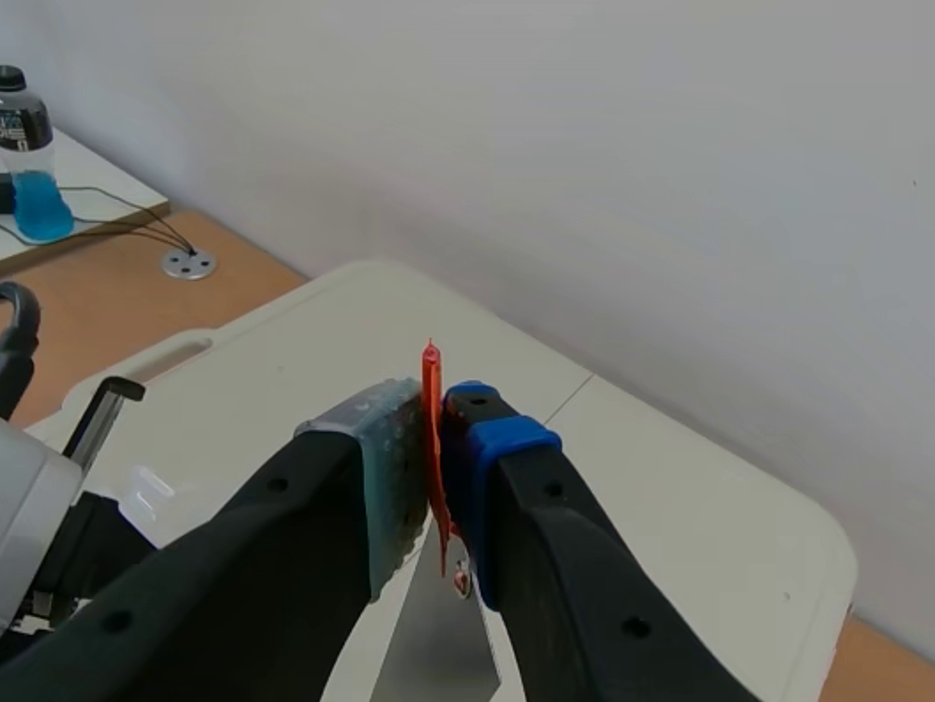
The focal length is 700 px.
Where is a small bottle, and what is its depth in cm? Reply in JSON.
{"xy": [20, 128], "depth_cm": 85.6}
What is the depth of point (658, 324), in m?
0.747
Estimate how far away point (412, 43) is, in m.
0.727
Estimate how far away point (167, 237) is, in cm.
102.9
